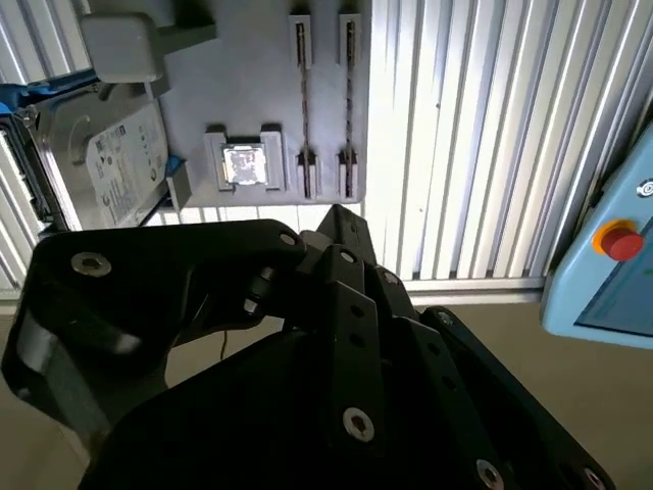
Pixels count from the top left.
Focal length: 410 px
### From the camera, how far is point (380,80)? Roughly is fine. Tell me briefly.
Close to 33 centimetres.

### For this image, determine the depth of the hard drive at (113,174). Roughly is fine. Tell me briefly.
26 centimetres from the camera.

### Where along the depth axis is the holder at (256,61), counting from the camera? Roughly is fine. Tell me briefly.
31 centimetres or so.

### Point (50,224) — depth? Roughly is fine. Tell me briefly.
23 centimetres or so.

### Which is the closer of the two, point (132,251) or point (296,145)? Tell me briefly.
Going with point (132,251).

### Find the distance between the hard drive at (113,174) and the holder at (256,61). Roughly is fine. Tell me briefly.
Roughly 14 centimetres in a straight line.

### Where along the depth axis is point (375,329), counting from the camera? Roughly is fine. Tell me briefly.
9 centimetres.

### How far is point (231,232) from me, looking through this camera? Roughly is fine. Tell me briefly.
About 10 centimetres.

